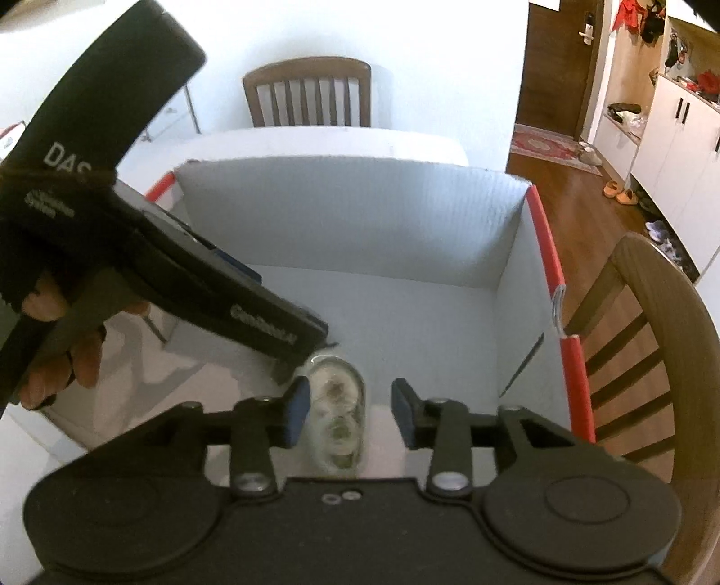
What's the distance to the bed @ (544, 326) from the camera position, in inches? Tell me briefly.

This image doesn't seem to have a bed in it.

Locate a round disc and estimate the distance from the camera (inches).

(339, 416), 7.7 inches

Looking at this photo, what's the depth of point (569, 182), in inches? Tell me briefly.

The camera is 70.6 inches from point (569, 182).

